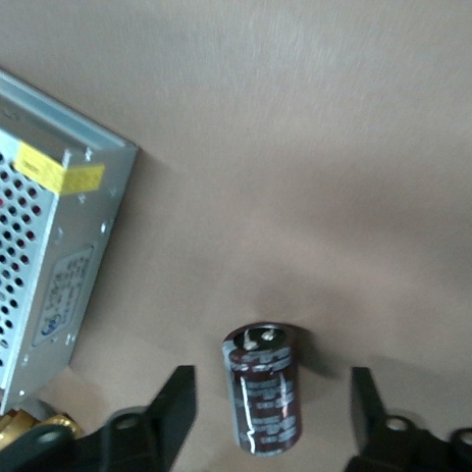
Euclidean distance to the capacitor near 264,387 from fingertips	2 centimetres.
